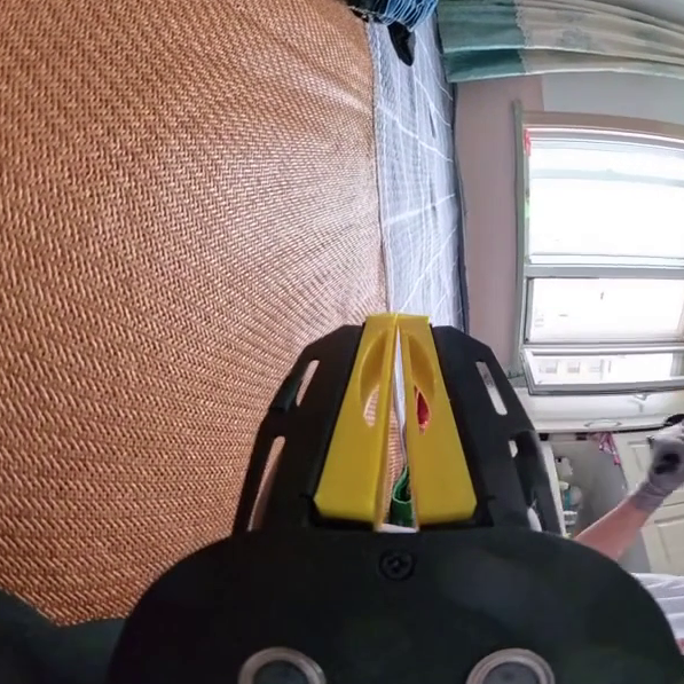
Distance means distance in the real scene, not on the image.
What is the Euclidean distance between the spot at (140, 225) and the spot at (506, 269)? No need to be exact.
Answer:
13 feet
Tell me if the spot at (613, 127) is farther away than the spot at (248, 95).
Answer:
yes
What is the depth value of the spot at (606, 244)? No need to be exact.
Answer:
10 feet
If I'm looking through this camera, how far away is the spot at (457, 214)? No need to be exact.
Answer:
11 feet
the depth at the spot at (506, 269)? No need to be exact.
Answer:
12 feet
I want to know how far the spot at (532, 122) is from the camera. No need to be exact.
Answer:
8 feet
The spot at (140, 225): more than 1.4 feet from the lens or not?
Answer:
no
